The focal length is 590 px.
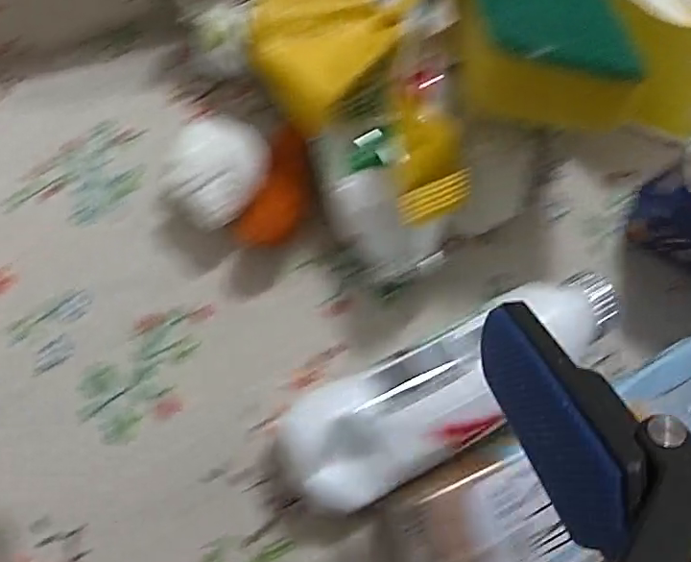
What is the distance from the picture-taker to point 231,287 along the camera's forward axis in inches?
8.09

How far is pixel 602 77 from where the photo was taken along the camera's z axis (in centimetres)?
16.9

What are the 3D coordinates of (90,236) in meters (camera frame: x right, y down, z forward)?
(-0.092, -0.014, 0.201)

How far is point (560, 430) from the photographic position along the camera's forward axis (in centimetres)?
8.7

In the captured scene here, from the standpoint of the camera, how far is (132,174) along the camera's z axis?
0.213 metres

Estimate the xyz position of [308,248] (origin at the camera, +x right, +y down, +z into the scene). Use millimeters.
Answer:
(-13, -12, 216)

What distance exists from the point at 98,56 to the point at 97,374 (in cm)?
13.8

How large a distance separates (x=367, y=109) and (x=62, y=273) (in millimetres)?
122

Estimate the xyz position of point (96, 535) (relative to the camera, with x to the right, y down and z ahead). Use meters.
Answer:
(-0.074, 0.086, 0.167)

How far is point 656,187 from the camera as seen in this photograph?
215 millimetres

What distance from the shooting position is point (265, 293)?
207mm

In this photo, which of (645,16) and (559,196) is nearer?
(645,16)

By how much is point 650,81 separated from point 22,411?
28.4cm

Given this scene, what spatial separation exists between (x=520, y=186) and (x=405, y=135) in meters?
0.077

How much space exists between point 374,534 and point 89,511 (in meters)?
0.091

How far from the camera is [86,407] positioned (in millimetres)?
181

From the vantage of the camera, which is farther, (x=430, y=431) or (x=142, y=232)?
(x=142, y=232)

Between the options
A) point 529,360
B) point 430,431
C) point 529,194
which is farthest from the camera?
point 529,194

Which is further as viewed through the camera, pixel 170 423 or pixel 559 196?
pixel 559 196

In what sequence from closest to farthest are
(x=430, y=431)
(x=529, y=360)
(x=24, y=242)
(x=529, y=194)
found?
(x=529, y=360)
(x=430, y=431)
(x=24, y=242)
(x=529, y=194)

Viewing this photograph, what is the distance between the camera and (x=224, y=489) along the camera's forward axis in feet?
0.594

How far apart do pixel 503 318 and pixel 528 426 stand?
0.021 meters

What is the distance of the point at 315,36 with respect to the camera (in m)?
0.186
